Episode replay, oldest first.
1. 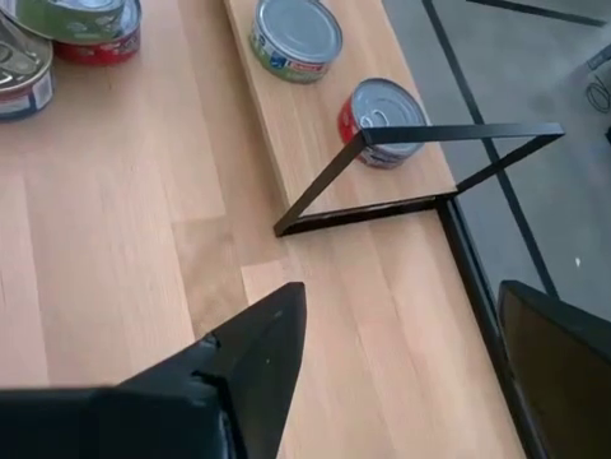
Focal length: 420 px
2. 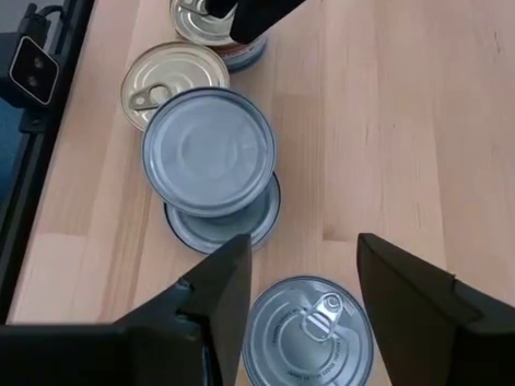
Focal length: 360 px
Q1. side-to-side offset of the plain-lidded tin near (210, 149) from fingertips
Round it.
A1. left: 2 inches

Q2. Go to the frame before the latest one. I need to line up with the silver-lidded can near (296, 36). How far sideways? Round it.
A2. left: 3 inches

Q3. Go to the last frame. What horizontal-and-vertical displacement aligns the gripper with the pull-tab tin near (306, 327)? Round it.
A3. right: 1 inch, down: 4 inches

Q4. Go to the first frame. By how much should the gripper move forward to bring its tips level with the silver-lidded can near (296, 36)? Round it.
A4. 13 inches

